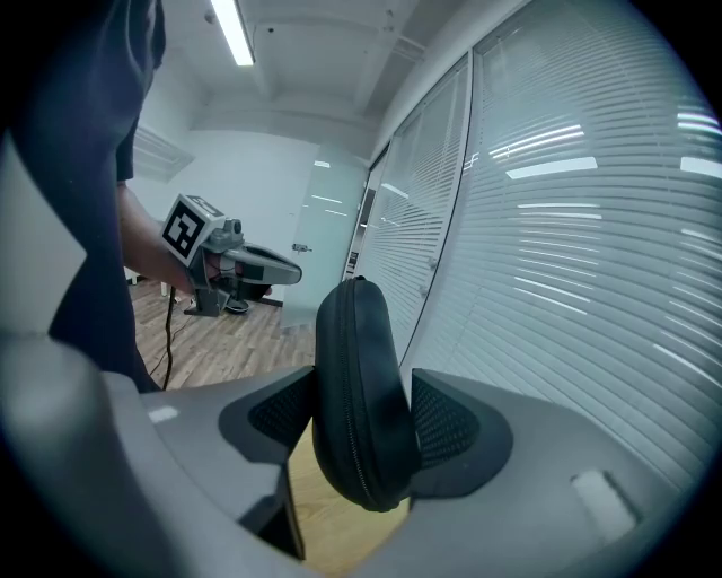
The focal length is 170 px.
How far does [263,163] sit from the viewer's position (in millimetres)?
1923

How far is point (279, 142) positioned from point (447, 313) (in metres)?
2.951

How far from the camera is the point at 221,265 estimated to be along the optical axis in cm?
18.0

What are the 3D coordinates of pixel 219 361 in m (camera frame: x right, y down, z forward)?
(-1.303, 0.682, 1.207)

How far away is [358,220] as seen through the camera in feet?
7.491

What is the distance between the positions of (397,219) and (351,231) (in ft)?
5.111

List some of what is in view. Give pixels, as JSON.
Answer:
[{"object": "black zippered glasses case", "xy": [359, 395]}]

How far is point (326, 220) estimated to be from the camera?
2305 mm

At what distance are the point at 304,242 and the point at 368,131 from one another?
1949 mm

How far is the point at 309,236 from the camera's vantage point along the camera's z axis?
91.63 inches

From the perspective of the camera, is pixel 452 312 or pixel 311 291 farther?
pixel 311 291

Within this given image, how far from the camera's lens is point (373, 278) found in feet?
3.731

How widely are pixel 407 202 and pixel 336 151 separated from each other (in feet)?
6.552

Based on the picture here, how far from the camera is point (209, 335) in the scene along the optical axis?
1.431 meters

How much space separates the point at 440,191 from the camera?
0.585m

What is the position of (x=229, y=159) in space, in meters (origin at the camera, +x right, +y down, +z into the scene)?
(-1.978, -1.895, 1.788)

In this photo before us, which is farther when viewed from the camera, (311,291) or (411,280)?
(311,291)
